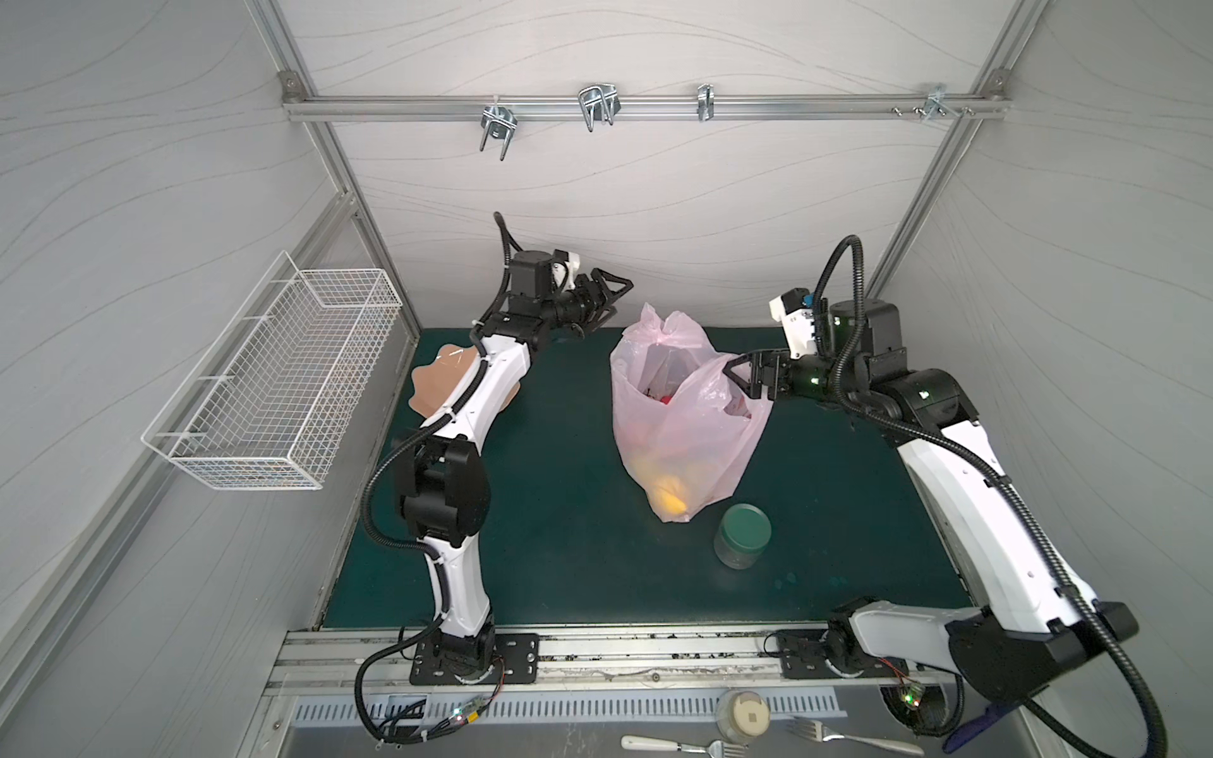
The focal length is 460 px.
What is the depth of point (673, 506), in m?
0.873
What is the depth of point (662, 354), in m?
1.025
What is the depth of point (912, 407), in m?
0.452
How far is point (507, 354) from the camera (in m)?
0.616
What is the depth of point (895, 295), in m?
1.130
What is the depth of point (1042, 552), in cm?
40.3
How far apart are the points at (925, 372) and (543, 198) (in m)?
0.785
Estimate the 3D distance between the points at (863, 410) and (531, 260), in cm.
47.8
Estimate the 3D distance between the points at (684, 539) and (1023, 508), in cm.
56.0
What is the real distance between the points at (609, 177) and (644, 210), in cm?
11.0
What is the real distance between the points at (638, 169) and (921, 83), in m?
0.531
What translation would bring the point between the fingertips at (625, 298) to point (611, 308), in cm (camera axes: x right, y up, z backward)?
-2.5, -1.5, -2.5
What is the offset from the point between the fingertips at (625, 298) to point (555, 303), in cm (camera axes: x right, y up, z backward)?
-11.3, -2.4, 10.0
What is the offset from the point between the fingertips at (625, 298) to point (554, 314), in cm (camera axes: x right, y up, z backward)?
-11.4, -4.3, 10.4
